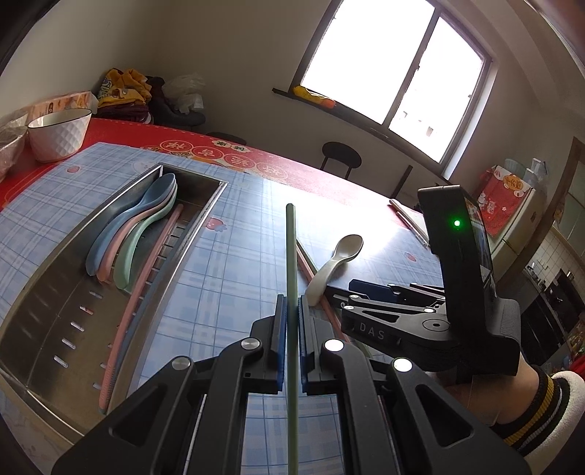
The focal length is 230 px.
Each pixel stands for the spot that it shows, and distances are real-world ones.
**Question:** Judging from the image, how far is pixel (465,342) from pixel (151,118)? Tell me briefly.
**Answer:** The Euclidean distance from pixel (465,342) to pixel (151,118) measures 101.9 cm.

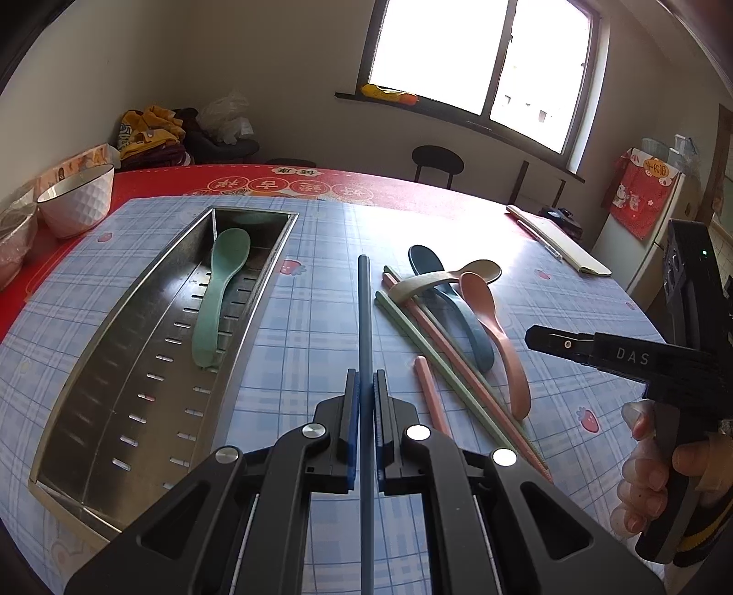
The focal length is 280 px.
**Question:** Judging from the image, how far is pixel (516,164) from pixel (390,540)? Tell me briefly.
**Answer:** The Euclidean distance from pixel (516,164) to pixel (390,540) measures 164.4 cm.

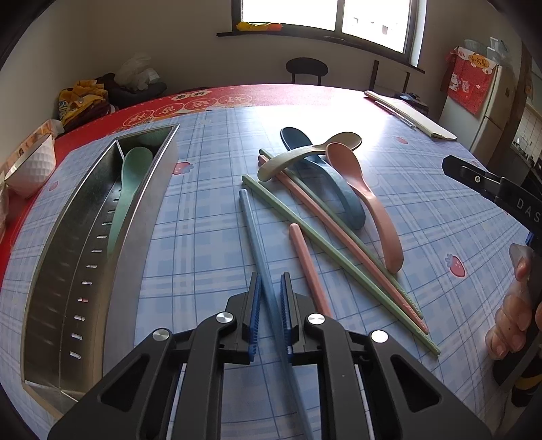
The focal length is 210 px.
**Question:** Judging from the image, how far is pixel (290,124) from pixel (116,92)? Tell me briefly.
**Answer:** The Euclidean distance from pixel (290,124) to pixel (116,92) measures 90.3 cm.

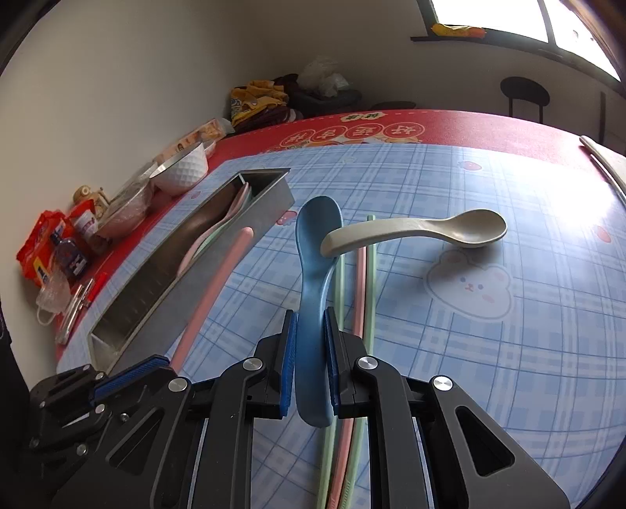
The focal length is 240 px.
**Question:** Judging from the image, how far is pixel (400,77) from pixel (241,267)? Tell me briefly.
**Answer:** The Euclidean distance from pixel (400,77) to pixel (241,267) measures 116.8 cm.

